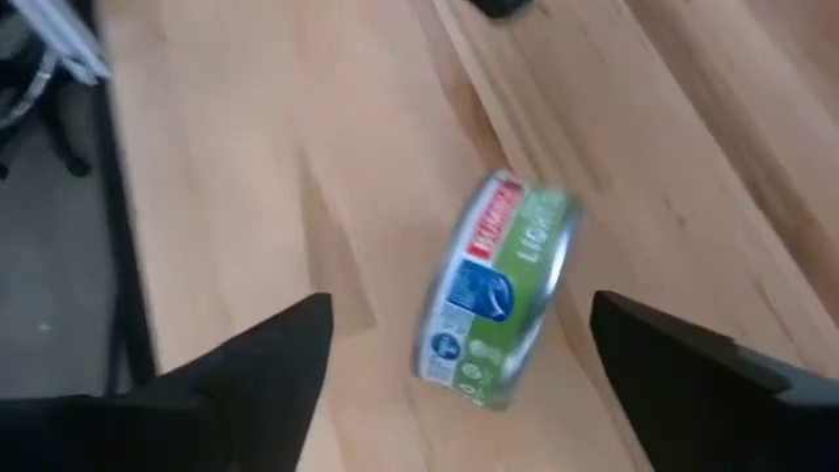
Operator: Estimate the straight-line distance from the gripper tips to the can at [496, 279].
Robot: 18 millimeters
